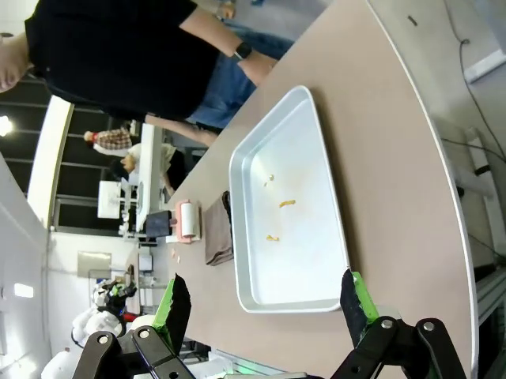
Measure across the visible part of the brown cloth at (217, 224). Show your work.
Real size: about 16.9 cm
Opposite edges: (217, 200), (219, 263)
Size in the image = sqrt((219 - 217)^2 + (263 - 200)^2) = 63 px
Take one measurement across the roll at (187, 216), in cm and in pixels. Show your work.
Real size: about 10.8 cm
Opposite edges: (187, 203), (189, 237)
Size in the image = sqrt((189 - 187)^2 + (237 - 203)^2) = 34 px
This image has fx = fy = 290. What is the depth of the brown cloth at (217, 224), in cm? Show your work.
Distance from the camera = focal length * real size / size in the image = 290 * 16.9 / 63 = 77.8 cm
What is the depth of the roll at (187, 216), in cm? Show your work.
Distance from the camera = focal length * real size / size in the image = 290 * 10.8 / 34 = 92.1 cm
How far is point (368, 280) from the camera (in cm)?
33.7
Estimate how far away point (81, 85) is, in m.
0.650
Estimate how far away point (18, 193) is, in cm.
311.6
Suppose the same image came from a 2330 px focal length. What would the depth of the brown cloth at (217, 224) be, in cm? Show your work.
Distance from the camera = focal length * real size / size in the image = 2330 * 16.9 / 63 = 625.0 cm
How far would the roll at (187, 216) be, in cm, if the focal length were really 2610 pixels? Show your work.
Distance from the camera = focal length * real size / size in the image = 2610 * 10.8 / 34 = 829.1 cm
